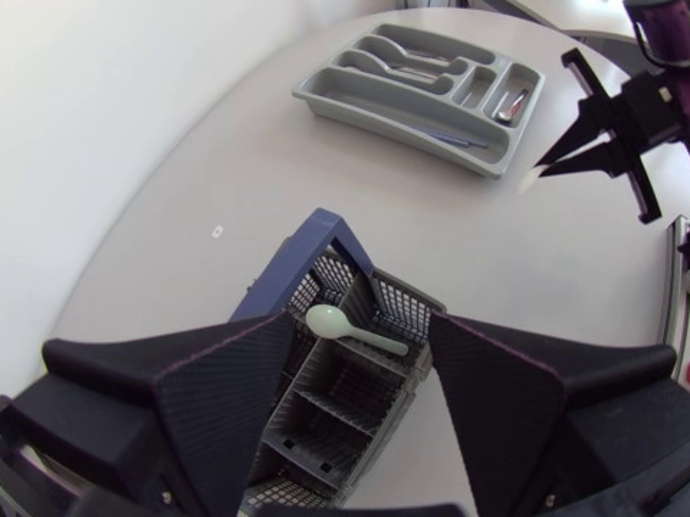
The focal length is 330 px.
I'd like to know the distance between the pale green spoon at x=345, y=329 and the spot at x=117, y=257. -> 49.2 cm
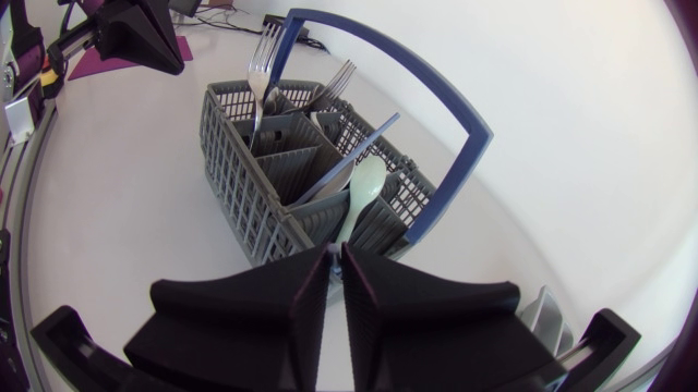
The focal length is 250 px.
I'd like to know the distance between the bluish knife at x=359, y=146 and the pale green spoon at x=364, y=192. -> 3.4 cm
